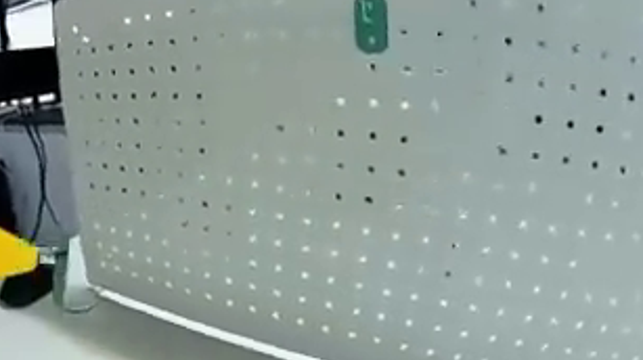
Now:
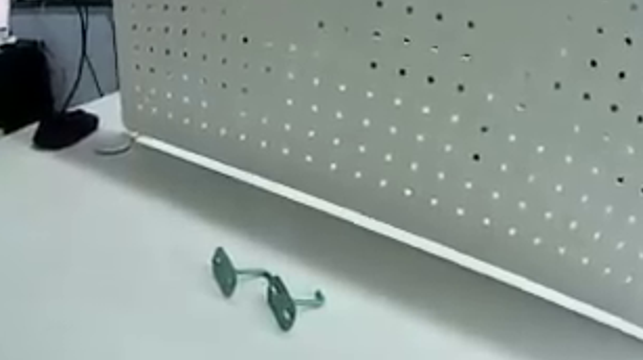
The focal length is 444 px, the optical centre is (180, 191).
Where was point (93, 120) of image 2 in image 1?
[57, 273]
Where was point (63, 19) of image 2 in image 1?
[22, 140]
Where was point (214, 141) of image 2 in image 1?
[179, 296]
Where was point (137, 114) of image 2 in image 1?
[99, 267]
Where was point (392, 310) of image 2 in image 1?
out of view
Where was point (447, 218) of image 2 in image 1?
[417, 356]
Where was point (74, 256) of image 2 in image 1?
out of view
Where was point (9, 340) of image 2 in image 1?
out of view
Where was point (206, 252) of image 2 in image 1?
out of view
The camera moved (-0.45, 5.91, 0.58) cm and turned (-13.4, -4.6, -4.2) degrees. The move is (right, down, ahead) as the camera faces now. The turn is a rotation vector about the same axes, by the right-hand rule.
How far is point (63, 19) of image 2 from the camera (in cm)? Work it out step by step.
Match in image 1: (22, 140)
Lens distortion: too large to triangulate
Depth by eye ≈ 235.9 cm
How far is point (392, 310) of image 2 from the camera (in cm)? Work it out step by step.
Match in image 1: out of view, so can't triangulate
Depth by eye ≈ 30.2 cm
